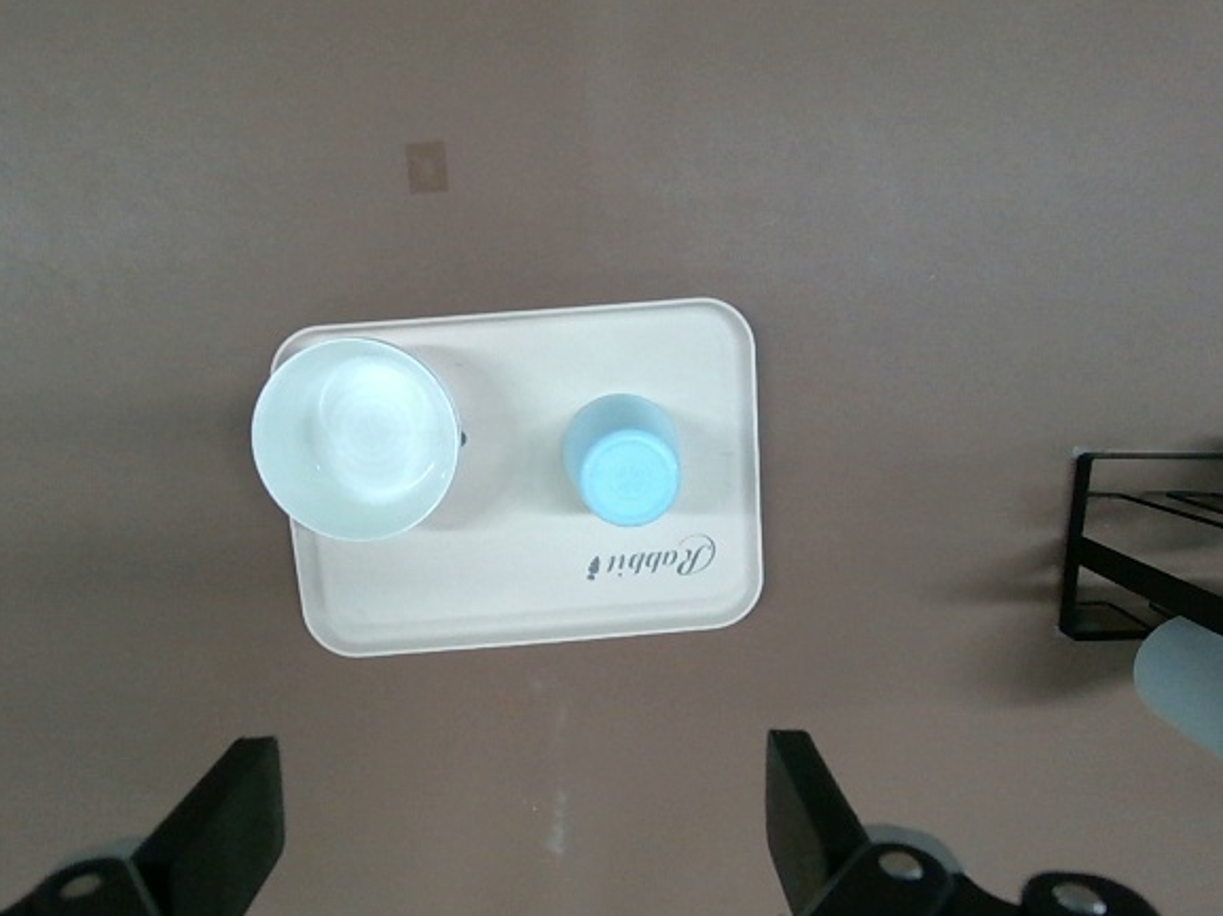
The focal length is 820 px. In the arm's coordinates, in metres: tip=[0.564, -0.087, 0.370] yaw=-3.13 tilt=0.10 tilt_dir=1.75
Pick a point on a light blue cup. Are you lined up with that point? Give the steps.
Light blue cup: at (623, 466)
Going straight down, the gripper lands at: (553, 425)
Error right in the image ≈ 0.039 m
Error up in the image ≈ -0.008 m
Image right, in the arm's axes = (cos(yaw), sin(yaw)) = (cos(-3.13), sin(-3.13)) = (-1.000, -0.012)
Image up, in the arm's axes = (-sin(yaw), cos(yaw)) = (0.012, -1.000)
Move = error right × image right + error up × image up = 0.039 × (-1.000, -0.012) + (-0.008) × (0.012, -1.000) = (-0.039, 0.008) m
Target = tip + move = (0.564, -0.087) + (-0.039, 0.008) = (0.525, -0.079) m
Distance to move = √((-0.039)² + 0.008²) = 0.040 m
Lined up (within 0.02 m)? 0.040 ≥ 0.02, so no
